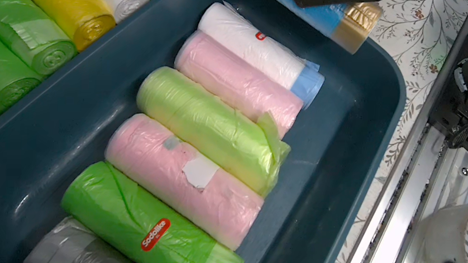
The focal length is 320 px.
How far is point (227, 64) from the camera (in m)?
0.313
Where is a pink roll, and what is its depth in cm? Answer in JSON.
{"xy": [147, 152], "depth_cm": 25.2}
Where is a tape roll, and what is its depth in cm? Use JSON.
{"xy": [454, 225], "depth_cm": 31.4}
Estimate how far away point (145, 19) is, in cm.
28.9
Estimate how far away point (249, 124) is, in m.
0.285
